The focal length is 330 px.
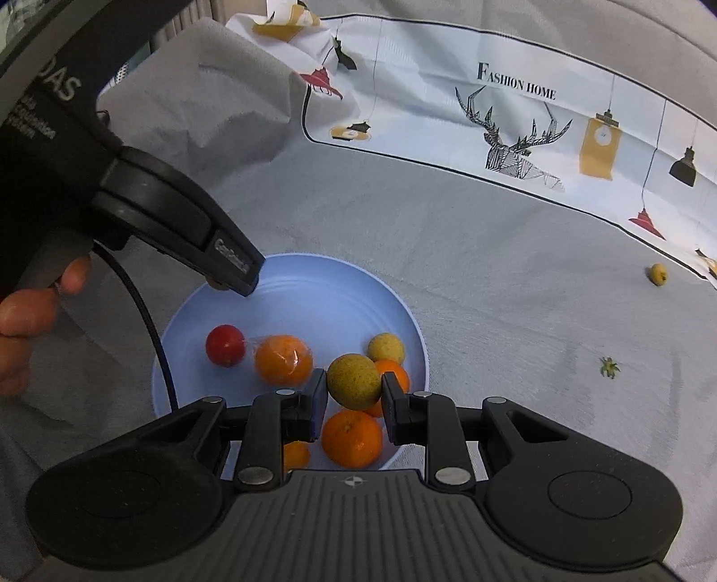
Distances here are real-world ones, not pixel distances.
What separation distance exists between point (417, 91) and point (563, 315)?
1.306 feet

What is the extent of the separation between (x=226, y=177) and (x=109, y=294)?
19.5 centimetres

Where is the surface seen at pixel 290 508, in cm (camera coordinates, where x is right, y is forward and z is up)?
(-1.1, 4.8, -3.5)

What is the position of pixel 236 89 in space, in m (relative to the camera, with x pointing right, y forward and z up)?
(-0.135, 0.309, 0.240)

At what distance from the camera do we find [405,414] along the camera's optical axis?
3.86 inches

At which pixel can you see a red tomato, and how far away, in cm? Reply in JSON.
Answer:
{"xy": [225, 345], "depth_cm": 22.9}

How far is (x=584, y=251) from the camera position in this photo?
0.321m

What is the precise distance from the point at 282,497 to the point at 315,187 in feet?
1.210

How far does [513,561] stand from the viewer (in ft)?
0.110

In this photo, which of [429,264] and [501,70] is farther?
[501,70]

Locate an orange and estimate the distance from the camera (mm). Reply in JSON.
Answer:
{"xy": [352, 439], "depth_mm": 187}

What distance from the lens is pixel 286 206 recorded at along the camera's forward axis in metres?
0.353

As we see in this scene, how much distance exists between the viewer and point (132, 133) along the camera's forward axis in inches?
8.76

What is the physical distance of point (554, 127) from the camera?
39.6 cm

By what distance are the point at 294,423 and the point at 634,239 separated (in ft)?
1.581

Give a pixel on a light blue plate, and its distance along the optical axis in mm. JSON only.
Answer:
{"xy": [314, 287], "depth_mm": 279}

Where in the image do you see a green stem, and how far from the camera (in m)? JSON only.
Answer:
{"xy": [610, 368], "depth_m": 0.234}

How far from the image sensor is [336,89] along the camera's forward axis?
1.427 feet

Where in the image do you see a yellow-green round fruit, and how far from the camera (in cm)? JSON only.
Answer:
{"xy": [353, 381], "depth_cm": 13.0}

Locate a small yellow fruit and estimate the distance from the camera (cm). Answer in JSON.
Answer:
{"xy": [386, 348], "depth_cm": 23.3}

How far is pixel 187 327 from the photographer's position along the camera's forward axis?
244 millimetres

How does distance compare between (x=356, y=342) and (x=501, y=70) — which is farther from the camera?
(x=501, y=70)

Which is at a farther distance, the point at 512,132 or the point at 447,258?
the point at 512,132
